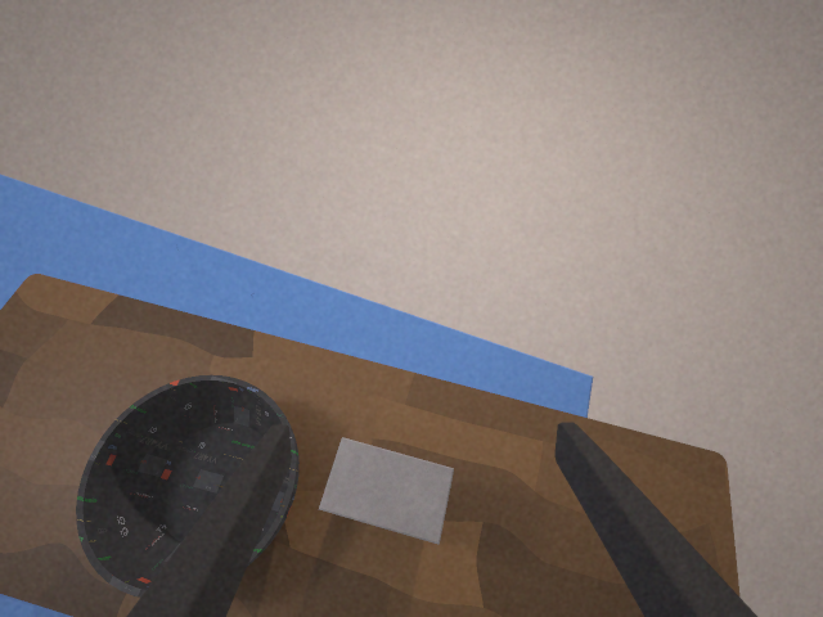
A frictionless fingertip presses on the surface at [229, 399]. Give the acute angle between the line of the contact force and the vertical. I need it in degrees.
approx. 68°
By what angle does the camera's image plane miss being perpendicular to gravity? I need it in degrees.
approx. 27°
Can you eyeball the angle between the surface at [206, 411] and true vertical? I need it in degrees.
approx. 34°
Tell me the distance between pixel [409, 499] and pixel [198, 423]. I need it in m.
approx. 0.173 m
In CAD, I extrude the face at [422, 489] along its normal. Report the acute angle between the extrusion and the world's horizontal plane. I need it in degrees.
approx. 90°
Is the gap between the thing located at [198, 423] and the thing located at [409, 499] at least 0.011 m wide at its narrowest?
yep
